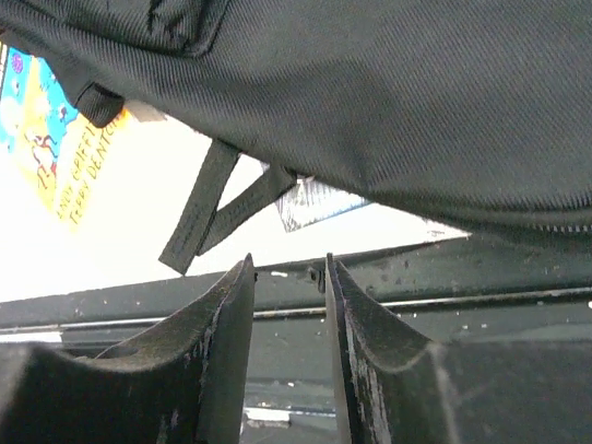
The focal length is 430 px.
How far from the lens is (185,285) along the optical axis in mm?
310

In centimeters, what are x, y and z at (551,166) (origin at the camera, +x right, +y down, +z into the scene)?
(7.2, -1.6, 11.8)

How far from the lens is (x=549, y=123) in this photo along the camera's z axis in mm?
119

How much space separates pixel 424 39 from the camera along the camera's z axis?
0.446 ft

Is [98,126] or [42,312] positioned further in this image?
[42,312]

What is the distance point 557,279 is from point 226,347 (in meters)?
0.172

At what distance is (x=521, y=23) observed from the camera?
0.408 feet

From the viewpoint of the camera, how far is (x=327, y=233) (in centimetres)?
23.9

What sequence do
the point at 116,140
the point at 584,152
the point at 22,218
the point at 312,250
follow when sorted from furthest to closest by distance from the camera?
the point at 22,218 → the point at 116,140 → the point at 312,250 → the point at 584,152

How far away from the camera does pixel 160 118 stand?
27.6 cm

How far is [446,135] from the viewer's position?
0.431 feet

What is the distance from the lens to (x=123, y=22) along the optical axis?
13.9 centimetres

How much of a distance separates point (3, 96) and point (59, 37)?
0.246 metres

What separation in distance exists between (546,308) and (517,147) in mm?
106

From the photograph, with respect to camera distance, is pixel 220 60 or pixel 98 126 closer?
pixel 220 60

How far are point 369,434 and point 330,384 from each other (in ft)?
0.689

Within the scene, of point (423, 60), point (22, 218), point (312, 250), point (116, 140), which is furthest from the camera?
point (22, 218)

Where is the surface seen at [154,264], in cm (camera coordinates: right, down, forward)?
(-10.4, 3.1, 31.7)

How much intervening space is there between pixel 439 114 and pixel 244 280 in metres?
0.079

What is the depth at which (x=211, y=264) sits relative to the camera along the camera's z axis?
0.951 feet

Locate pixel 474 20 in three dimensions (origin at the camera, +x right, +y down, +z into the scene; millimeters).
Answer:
(56, -63, 130)

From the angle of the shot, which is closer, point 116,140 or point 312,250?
point 312,250

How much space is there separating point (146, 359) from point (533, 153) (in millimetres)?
114
